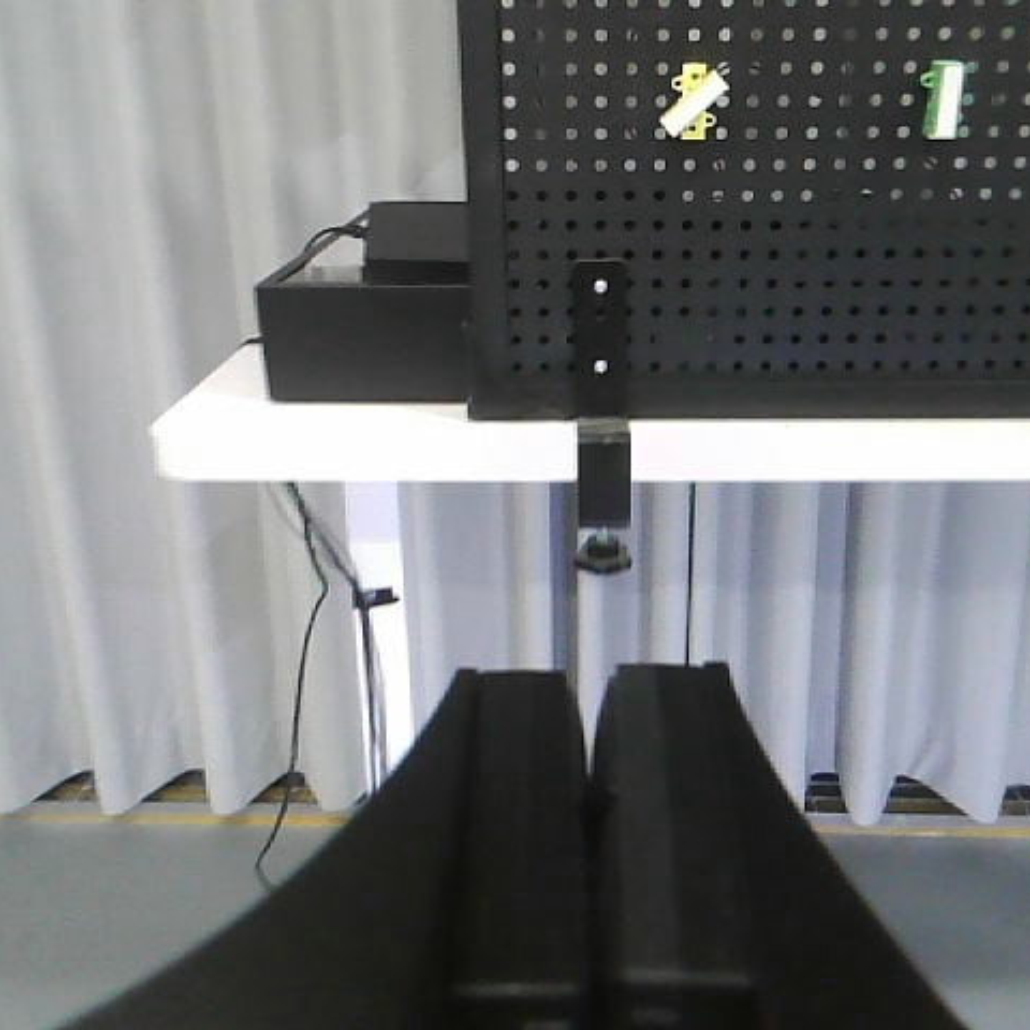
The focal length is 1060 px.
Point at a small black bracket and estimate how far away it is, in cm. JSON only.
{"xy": [597, 280], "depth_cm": 58.3}
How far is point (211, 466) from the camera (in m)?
0.602
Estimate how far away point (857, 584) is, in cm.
140.9
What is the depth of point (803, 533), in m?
1.368
